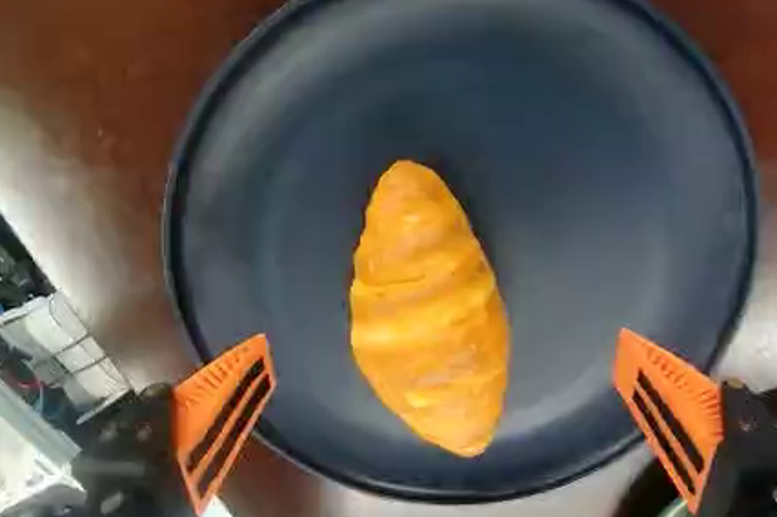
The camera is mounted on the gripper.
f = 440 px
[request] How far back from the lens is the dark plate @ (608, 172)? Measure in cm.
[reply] approximately 18.4 centimetres
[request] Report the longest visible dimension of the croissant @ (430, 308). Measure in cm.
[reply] approximately 11.6 centimetres
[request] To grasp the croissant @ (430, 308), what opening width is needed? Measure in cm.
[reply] approximately 6.3 centimetres
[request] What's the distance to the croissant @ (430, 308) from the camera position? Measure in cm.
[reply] approximately 16.2 centimetres
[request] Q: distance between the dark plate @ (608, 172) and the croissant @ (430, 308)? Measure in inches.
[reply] approximately 3.7 inches
